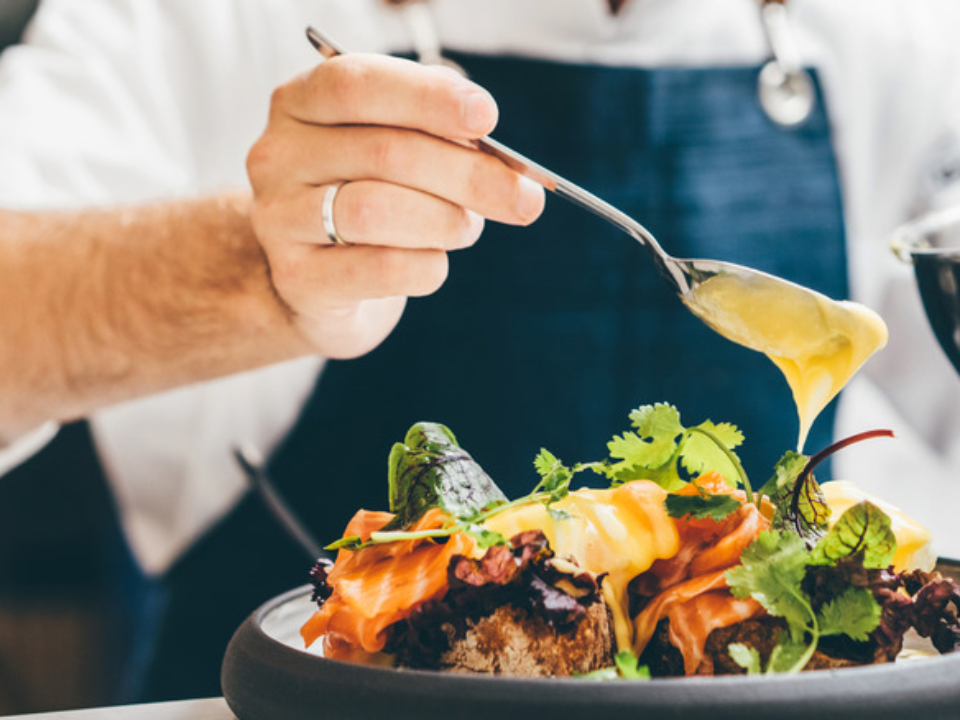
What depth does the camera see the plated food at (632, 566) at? around 47.3cm
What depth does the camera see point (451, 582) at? around 43.5cm
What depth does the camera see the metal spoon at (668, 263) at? around 56.5cm
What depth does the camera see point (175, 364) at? around 74.2cm
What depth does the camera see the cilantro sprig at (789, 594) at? around 43.8cm
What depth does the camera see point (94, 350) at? around 73.8cm
